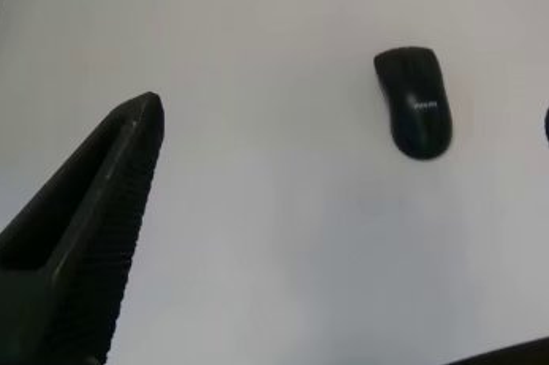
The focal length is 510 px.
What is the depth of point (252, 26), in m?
0.520
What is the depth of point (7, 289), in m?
0.070
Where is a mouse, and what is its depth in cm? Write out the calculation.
Location: (408, 70)
Edge pixels: (402, 48), (430, 158)
Size in the image = sqrt((430 - 402)^2 + (158 - 48)^2) = 114 px
True size ≈ 10.6 cm
Depth = focal length * true size / size in the image = 510 * 10.6 / 114 = 47.4 cm
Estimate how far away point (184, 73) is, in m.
0.494
